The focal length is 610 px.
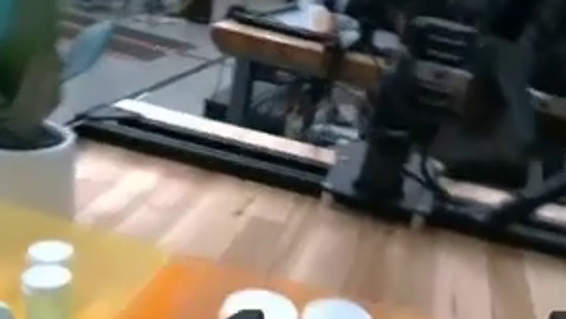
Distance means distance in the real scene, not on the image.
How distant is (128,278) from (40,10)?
19.9cm

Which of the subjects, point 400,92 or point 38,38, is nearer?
point 38,38

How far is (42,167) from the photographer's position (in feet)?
1.773

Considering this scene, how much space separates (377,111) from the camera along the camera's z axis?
0.699m

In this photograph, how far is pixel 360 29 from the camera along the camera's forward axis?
5.912 ft

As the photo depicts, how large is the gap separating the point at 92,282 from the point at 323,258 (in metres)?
0.229

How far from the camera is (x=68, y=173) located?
57.2cm

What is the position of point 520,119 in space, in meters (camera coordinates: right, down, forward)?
(0.138, -0.024, 0.344)

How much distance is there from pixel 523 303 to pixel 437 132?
21.5cm

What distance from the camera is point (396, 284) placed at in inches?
22.30

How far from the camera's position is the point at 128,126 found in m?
0.813

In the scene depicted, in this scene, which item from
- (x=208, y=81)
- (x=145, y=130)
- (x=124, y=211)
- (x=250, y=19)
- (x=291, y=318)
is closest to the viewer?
(x=291, y=318)

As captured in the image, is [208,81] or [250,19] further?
[208,81]

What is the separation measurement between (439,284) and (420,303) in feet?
0.164

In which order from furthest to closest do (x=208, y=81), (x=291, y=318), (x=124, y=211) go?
(x=208, y=81) > (x=124, y=211) > (x=291, y=318)

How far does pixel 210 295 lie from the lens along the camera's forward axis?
418 millimetres

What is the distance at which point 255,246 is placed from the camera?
1.954 ft

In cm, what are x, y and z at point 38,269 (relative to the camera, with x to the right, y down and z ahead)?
(-14.8, 6.8, 38.8)

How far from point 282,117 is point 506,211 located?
4.939 feet

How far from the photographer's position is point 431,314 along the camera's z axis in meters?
0.524

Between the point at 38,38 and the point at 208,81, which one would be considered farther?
the point at 208,81

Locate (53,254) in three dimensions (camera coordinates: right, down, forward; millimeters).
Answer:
(-148, 63, 413)

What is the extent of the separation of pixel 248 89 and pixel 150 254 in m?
1.493
